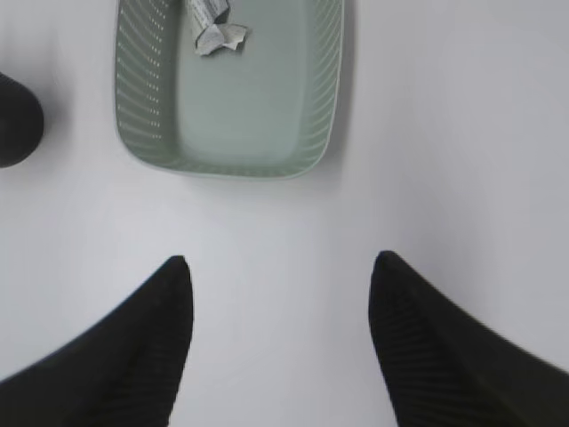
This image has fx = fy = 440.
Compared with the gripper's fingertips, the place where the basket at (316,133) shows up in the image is higher.
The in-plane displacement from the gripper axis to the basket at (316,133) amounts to 1.2 inches right and 0.9 inches down.
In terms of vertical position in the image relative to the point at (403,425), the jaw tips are further up.
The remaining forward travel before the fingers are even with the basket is 9.0 inches.
